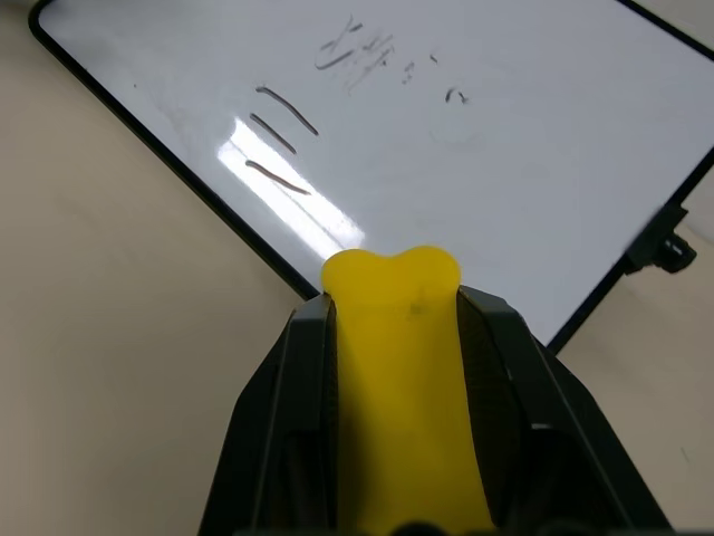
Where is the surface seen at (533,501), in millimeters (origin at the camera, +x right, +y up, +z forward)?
(27, -35, 65)

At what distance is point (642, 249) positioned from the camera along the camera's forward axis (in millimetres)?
174

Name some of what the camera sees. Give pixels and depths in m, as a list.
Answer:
- parallel lines [278, 141]: 0.190 m
- eraser [397, 369]: 0.091 m

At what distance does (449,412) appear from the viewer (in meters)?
0.089

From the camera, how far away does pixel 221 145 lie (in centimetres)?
19.0

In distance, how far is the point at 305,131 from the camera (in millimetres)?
191

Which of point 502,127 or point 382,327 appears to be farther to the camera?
point 502,127

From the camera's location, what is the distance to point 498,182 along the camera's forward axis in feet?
0.607

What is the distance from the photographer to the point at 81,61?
19.9cm

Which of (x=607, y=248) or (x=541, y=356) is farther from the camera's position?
(x=607, y=248)

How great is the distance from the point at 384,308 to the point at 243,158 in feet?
0.395

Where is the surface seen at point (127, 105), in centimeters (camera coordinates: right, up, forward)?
(-9.9, 7.2, 19.4)

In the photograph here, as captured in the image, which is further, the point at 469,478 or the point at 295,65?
the point at 295,65

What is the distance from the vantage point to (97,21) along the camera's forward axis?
0.668 feet

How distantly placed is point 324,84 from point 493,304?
0.483ft

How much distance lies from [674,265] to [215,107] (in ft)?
0.667

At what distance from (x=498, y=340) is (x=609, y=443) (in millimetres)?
21

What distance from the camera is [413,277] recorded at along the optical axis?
99 millimetres
